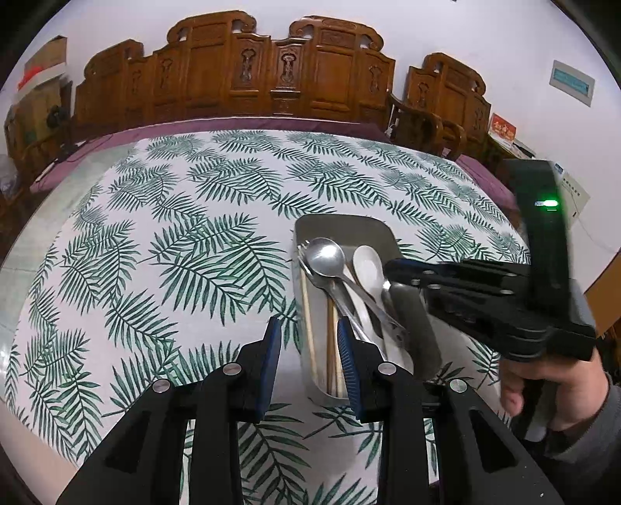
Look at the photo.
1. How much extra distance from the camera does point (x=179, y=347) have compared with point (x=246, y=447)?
5.0 cm.
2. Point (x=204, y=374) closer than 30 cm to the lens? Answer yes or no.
Yes.
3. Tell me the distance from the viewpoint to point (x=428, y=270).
17.2 cm.
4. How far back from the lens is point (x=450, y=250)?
37.0 cm.
